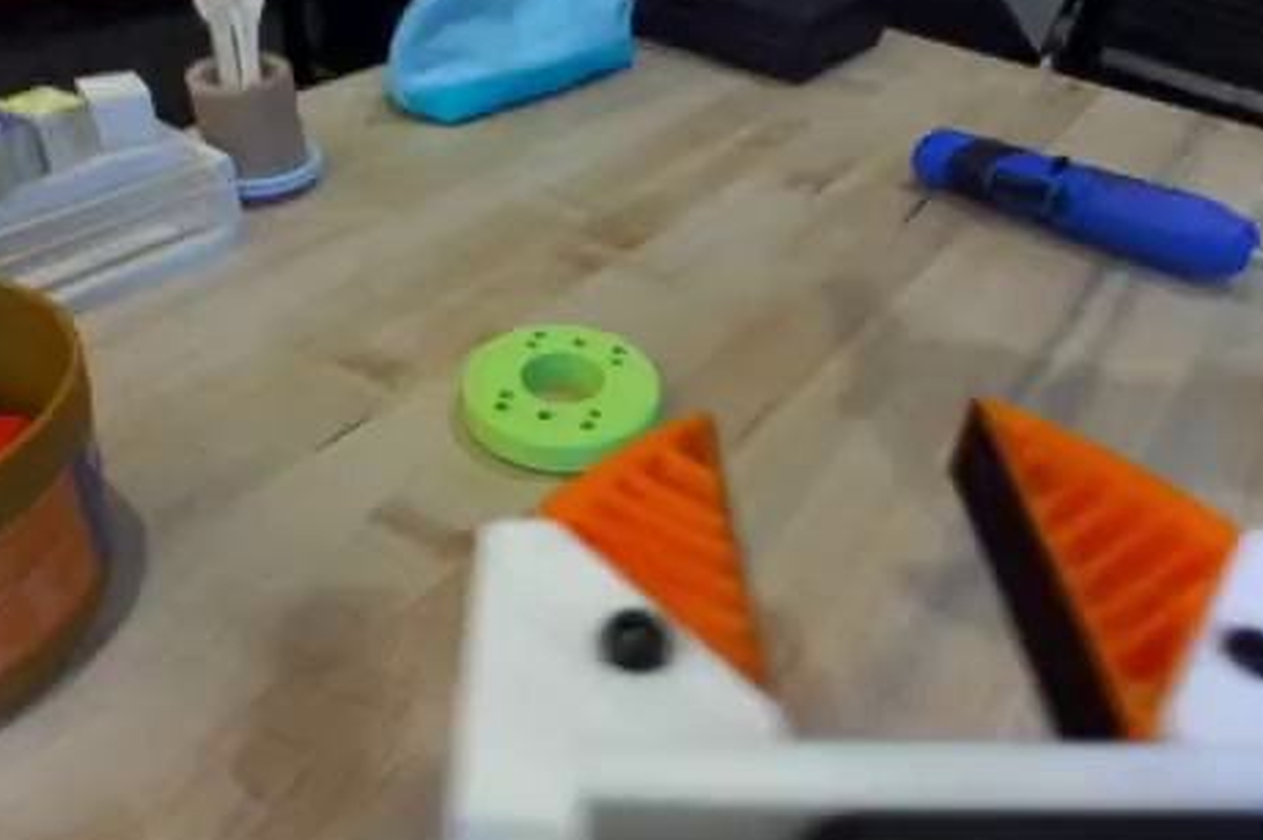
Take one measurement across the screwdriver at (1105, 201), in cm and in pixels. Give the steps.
Physical size: about 4.3 cm
Opposite edges: (1091, 244), (1115, 174)
Apparent size = sqrt((1115 - 1091)^2 + (244 - 174)^2) = 74 px
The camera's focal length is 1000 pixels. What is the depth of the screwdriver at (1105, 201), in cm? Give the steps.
Distance = focal length * physical size / apparent size = 1000 * 4.3 / 74 = 58.1 cm
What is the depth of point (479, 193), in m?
0.62
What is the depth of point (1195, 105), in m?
1.55
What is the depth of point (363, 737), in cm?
31.9
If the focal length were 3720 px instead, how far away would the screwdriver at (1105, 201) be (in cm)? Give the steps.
Distance = focal length * physical size / apparent size = 3720 * 4.3 / 74 = 216.2 cm
